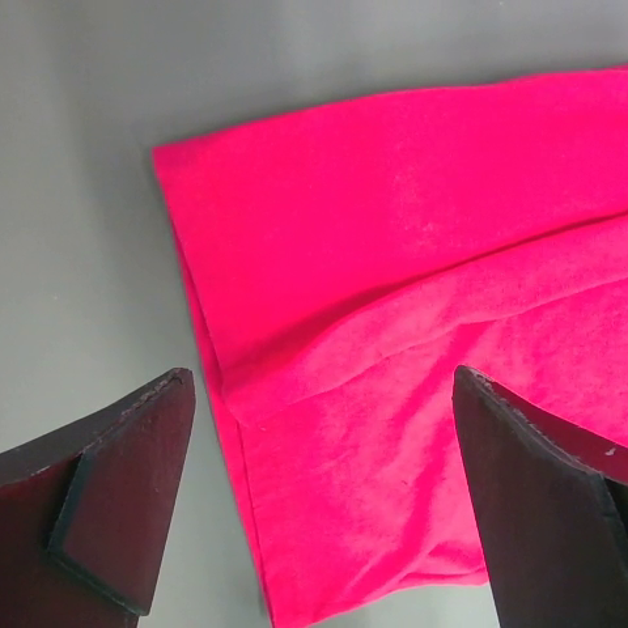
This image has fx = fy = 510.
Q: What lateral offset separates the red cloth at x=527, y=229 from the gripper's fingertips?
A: 104 mm to the right
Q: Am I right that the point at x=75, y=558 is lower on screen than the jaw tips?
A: yes
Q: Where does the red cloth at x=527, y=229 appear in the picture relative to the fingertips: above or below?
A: above
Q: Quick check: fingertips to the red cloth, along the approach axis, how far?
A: 118 mm
